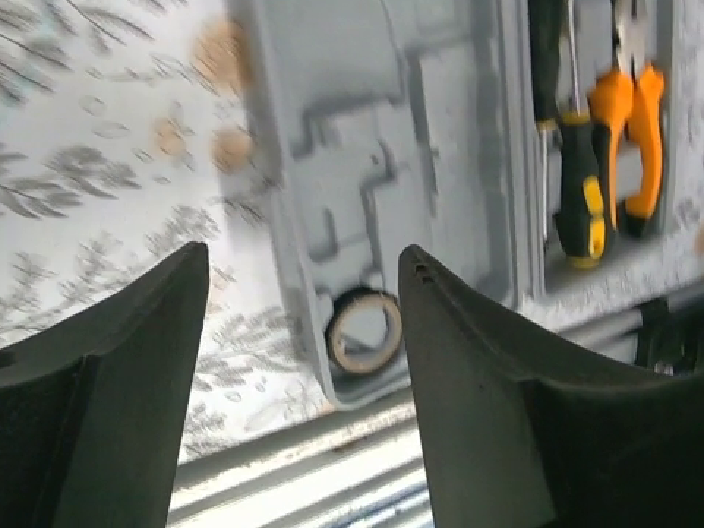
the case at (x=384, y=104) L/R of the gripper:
right
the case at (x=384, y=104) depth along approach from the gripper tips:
10.4 centimetres
